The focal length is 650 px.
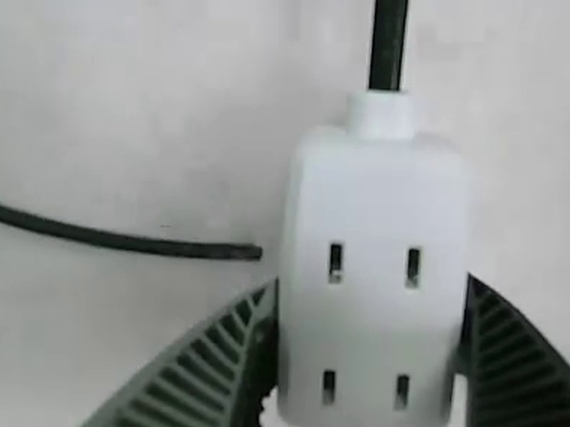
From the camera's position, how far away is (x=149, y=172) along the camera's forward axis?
0.142 meters

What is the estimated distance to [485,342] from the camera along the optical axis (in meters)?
0.102

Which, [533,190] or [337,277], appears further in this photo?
[533,190]

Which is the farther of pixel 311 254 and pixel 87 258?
pixel 87 258

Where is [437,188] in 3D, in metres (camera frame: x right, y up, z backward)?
(0.024, 0.004, -0.100)

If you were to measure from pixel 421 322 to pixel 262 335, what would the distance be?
0.026 m

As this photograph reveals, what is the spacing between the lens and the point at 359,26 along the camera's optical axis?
0.410 ft

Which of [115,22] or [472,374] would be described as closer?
[472,374]

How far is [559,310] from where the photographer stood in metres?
0.144

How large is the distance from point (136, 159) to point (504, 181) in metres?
0.078

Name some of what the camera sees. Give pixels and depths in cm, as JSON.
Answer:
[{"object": "white outlet block", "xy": [372, 268], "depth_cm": 10.3}]

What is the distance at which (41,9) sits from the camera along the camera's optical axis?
13.1 centimetres

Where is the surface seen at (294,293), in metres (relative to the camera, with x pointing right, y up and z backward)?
(0.002, -0.013, -0.106)

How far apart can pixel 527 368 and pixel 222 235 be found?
0.073 meters

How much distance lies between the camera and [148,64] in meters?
0.133

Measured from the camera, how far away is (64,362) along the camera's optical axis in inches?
6.45

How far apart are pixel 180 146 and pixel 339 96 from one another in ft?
0.115

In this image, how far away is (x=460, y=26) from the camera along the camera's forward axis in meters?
0.123
